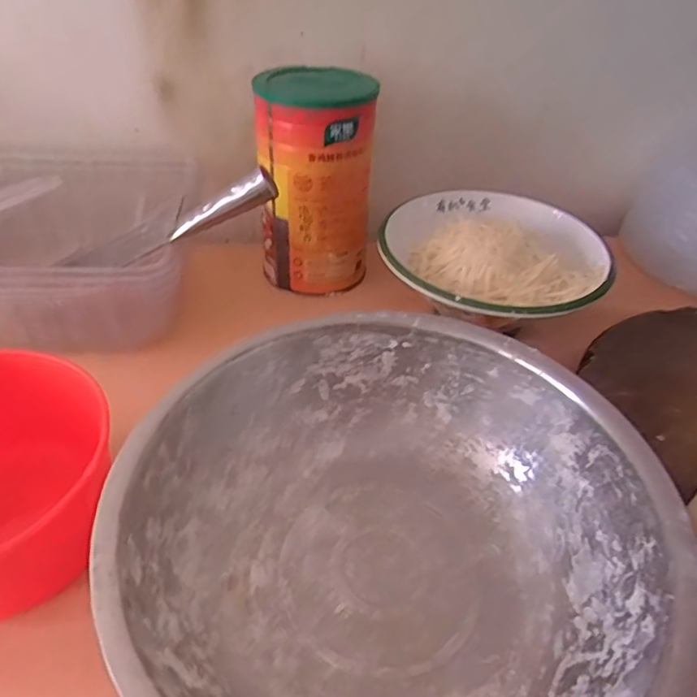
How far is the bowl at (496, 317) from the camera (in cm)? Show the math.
Edge pixels: (382, 224), (608, 291)
Actual span ≈ 24.5 cm
Span in the image = √((608 − 382)² + (291 − 224)²) = 236 px
Focal length ≈ 550 px
Depth = focal length × actual span / span in the image = 550 × 24.5 / 236 = 57.1 cm
